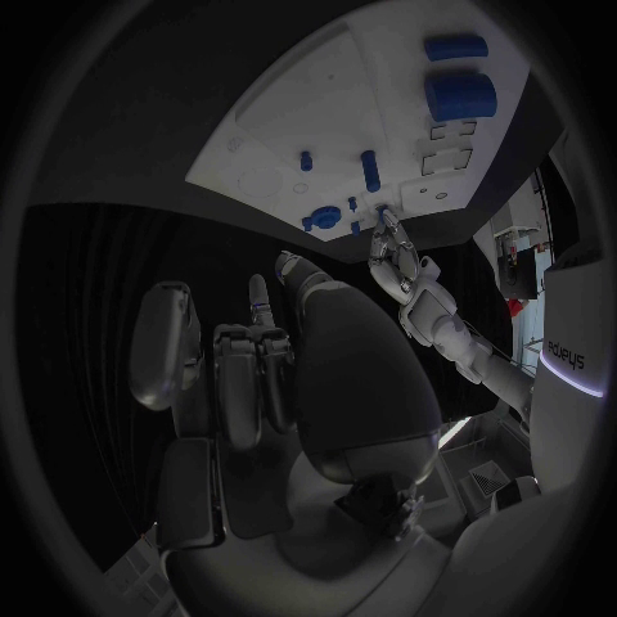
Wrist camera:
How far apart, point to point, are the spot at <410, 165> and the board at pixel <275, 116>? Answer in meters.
0.195 meters

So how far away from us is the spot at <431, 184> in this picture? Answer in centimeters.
21.1 centimeters

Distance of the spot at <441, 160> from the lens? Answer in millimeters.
143 millimeters

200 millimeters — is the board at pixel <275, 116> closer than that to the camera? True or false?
True

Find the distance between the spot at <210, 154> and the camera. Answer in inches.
5.8 inches

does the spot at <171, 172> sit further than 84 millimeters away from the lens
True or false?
True

